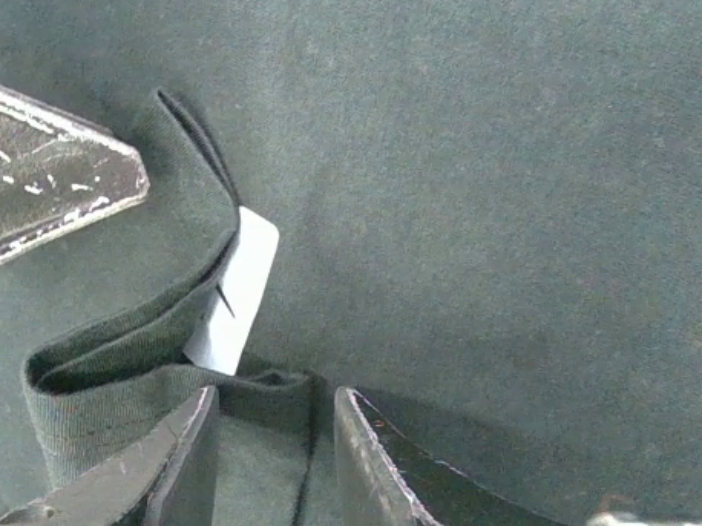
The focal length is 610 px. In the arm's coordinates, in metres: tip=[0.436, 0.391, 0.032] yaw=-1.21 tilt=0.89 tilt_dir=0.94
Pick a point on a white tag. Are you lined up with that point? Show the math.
White tag: pixel (215, 347)
Spot straight below the gripper: (288, 396)
Gap right in the image ≈ -0.030 m
Gap up in the image ≈ 0.009 m
Image right, in the arm's axes = (cos(yaw), sin(yaw)) = (cos(-1.21), sin(-1.21)) = (0.353, -0.936)
Image up, in the arm's axes = (-sin(yaw), cos(yaw)) = (0.936, 0.353)
Move = gap right * image right + gap up * image up = -0.030 * (0.353, -0.936) + 0.009 * (0.936, 0.353) = (-0.002, 0.031) m
Goal = tip + move = (0.436, 0.391) + (-0.002, 0.031) = (0.434, 0.422) m
Distance to move = sqrt((-0.002)^2 + 0.031^2) = 0.031 m
Lined up (within 0.02 m)? 0.031 >= 0.02, so no
